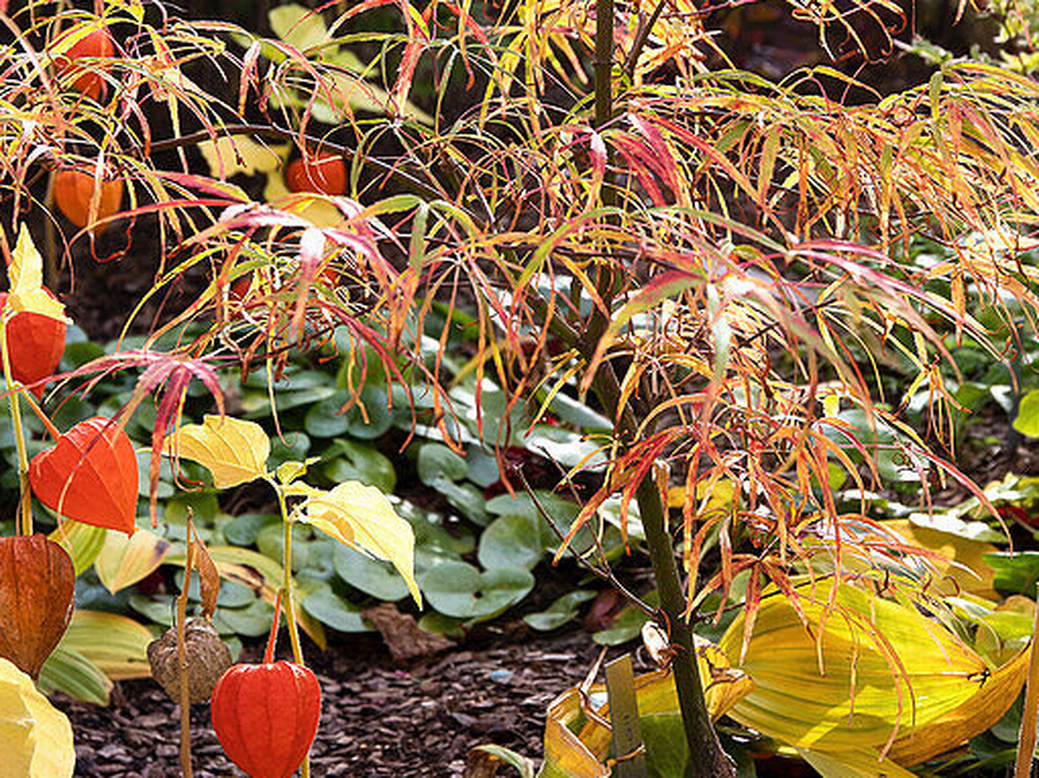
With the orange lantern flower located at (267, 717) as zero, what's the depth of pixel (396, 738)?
Approx. 31.1 cm
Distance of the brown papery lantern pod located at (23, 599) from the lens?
Approx. 95.4 cm
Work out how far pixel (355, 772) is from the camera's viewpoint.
Approx. 122.5 cm
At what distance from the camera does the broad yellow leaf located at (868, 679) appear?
Approx. 109.3 cm
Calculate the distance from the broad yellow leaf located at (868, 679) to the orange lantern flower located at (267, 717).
Approx. 27.7 cm
